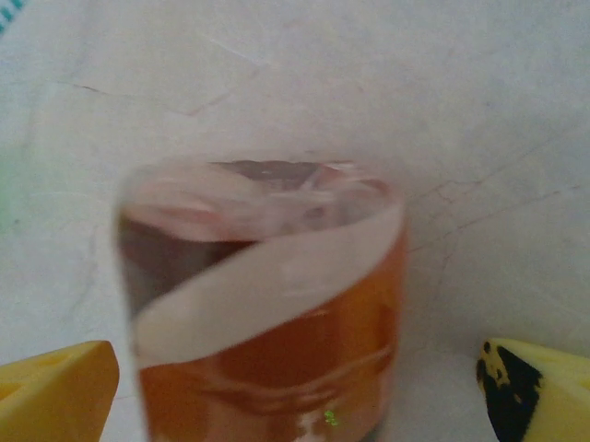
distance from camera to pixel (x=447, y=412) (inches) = 4
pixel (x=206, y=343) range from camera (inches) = 4
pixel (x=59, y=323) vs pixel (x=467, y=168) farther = pixel (x=59, y=323)
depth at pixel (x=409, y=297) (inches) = 4
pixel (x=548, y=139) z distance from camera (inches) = 3
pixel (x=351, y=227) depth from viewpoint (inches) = 4
